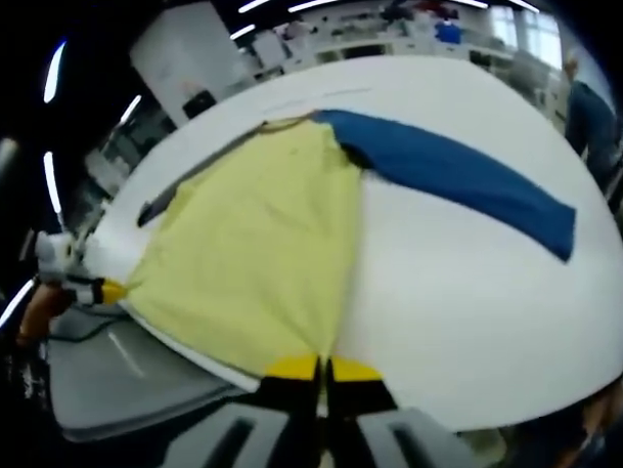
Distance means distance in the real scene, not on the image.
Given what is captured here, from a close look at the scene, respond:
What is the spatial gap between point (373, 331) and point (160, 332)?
0.833 feet

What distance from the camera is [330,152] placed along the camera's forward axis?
26.3 cm

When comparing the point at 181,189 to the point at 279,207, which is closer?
the point at 279,207

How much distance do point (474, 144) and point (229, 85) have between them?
303.0 cm

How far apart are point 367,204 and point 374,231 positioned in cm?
3.4

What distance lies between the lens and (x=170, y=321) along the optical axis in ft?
0.631

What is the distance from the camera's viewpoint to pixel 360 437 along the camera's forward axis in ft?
0.139

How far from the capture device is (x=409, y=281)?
149 mm

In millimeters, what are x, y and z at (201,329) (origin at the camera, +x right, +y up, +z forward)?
(-105, -87, 169)

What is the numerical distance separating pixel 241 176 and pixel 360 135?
0.186 meters

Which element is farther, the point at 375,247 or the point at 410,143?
the point at 410,143

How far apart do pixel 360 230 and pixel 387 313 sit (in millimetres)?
78

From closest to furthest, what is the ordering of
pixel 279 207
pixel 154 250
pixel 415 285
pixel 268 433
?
pixel 268 433 → pixel 415 285 → pixel 279 207 → pixel 154 250

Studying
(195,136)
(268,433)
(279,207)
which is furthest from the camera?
(195,136)

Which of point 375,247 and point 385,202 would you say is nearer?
point 375,247

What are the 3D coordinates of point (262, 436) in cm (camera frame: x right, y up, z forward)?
(-1.6, -6.0, 4.1)

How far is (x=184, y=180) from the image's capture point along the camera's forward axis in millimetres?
439

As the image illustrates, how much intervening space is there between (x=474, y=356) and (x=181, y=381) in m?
0.249

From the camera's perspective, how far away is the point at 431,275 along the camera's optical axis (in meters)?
0.145

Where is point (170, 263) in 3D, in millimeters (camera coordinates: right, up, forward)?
(-197, -36, 252)

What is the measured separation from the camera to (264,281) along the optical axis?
0.175m

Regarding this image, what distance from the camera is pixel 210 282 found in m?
0.200

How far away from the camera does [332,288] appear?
151mm
